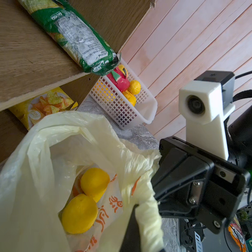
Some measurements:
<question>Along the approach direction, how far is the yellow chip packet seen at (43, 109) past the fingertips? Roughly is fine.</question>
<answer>Around 8 inches</answer>
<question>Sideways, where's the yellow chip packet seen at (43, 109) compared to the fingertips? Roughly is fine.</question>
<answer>8 inches left</answer>
